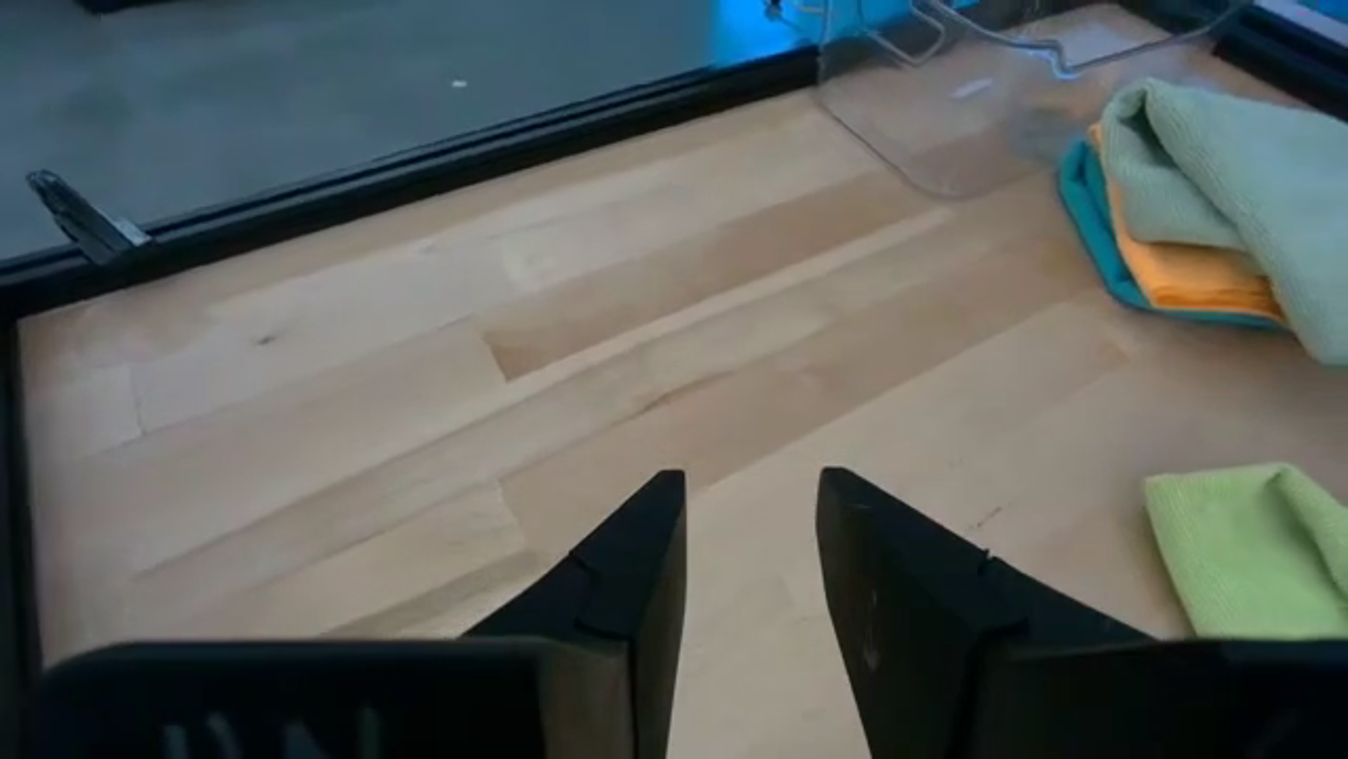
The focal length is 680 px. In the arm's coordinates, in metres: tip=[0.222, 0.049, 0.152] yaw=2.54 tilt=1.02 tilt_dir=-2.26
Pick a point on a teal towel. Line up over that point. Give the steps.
Teal towel: pixel (1096, 211)
Spot straight below the gripper: (647, 731)
Error right in the image ≈ 0.264 m
Error up in the image ≈ 0.287 m
Image right, in the arm's axes = (cos(yaw), sin(yaw)) = (cos(2.54), sin(2.54)) = (-0.824, 0.566)
Image up, in the arm's axes = (-sin(yaw), cos(yaw)) = (-0.566, -0.824)
Move = error right * image right + error up * image up = 0.264 * (-0.824, 0.566) + 0.287 * (-0.566, -0.824) = (-0.380, -0.087) m
Target = tip + move = (0.222, 0.049) + (-0.380, -0.087) = (-0.158, -0.038) m
Length of the move = sqrt((-0.380)^2 + (-0.087)^2) = 0.390 m
Lined up before the move (within 0.02 m)? 0.390 >= 0.02, so no
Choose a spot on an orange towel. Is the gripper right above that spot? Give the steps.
Orange towel: pixel (1199, 268)
Spot straight below the gripper: (647, 731)
Error right in the image ≈ 0.284 m
Error up in the image ≈ 0.218 m
Image right, in the arm's axes = (cos(yaw), sin(yaw)) = (cos(2.54), sin(2.54)) = (-0.824, 0.566)
Image up, in the arm's axes = (-sin(yaw), cos(yaw)) = (-0.566, -0.824)
Move = error right * image right + error up * image up = 0.284 * (-0.824, 0.566) + 0.218 * (-0.566, -0.824) = (-0.357, -0.019) m
Target = tip + move = (0.222, 0.049) + (-0.357, -0.019) = (-0.135, 0.030) m
Length of the move = sqrt((-0.357)^2 + (-0.019)^2) = 0.358 m
Lined up (within 0.02 m)? 0.358 >= 0.02, so no
